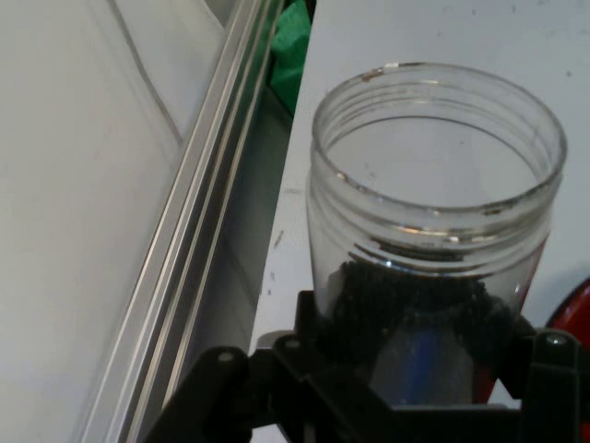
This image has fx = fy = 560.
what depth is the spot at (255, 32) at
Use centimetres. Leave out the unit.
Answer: 87
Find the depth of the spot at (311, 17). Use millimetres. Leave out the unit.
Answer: 815
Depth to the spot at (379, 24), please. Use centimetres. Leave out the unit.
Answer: 63
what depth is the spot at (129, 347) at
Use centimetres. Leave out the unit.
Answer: 53
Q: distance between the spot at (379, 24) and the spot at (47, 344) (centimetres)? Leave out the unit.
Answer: 48
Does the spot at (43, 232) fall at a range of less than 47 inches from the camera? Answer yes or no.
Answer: Yes.
